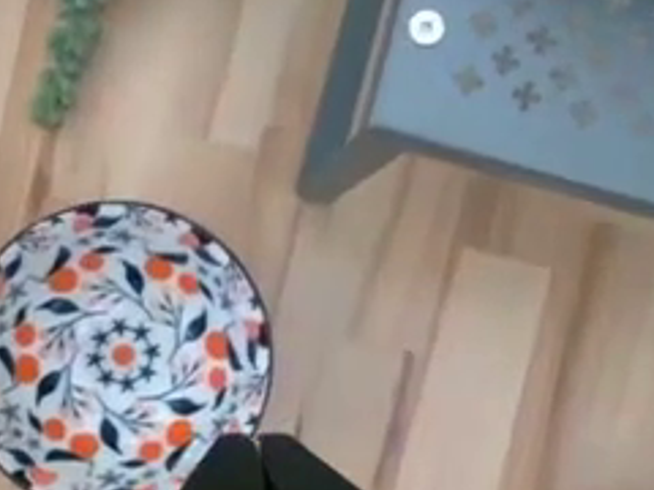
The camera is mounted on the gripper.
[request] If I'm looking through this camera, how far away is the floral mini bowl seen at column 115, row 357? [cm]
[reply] 36.8
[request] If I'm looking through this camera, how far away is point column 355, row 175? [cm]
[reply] 31.9
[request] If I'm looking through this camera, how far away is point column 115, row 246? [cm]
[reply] 35.3
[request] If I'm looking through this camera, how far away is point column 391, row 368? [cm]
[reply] 39.5
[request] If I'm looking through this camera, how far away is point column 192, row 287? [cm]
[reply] 36.2
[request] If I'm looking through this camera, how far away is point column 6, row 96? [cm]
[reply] 37.9
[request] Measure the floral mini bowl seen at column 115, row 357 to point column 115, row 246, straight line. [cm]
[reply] 5.1
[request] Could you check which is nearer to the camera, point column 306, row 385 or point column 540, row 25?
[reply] point column 540, row 25
